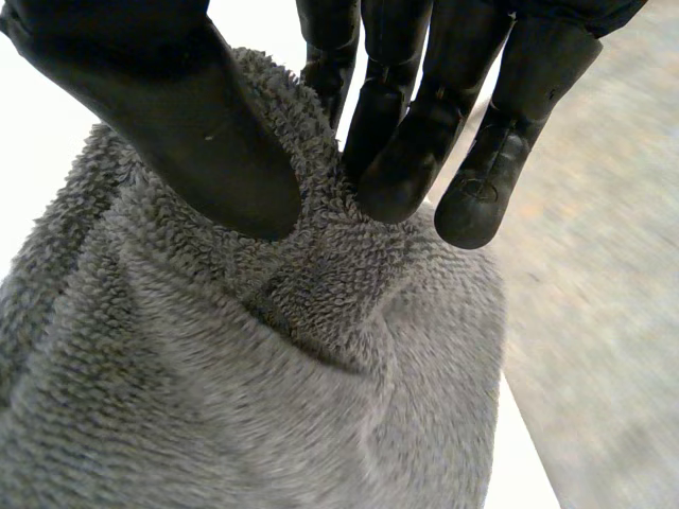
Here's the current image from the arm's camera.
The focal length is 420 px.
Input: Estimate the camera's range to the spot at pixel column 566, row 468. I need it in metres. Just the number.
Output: 0.501
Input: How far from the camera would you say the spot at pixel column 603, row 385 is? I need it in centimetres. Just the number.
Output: 50.9
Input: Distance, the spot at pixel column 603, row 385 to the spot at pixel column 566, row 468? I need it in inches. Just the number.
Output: 4.3
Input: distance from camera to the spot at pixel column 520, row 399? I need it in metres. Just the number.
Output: 0.563
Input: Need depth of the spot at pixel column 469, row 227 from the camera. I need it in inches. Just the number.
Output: 4.4
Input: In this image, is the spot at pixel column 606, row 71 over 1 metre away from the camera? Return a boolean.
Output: false
